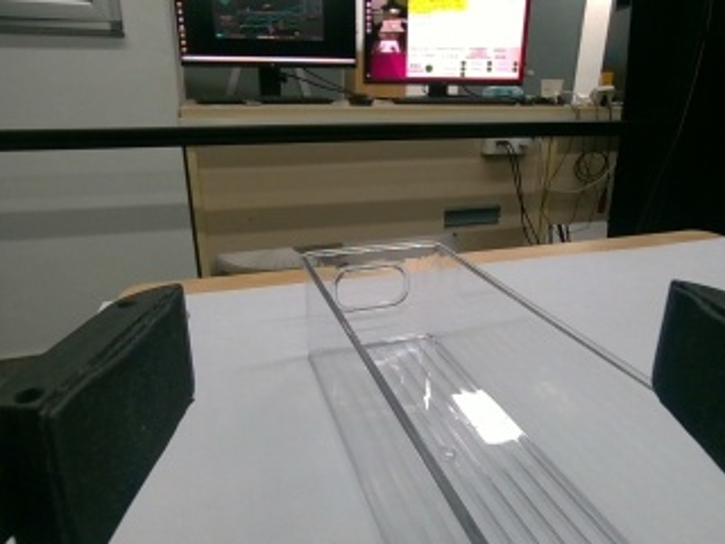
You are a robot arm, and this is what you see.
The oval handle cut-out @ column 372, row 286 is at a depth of 34.8 centimeters.
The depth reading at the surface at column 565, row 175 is 169.0 centimeters.
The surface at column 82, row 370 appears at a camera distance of 6.4 centimeters.
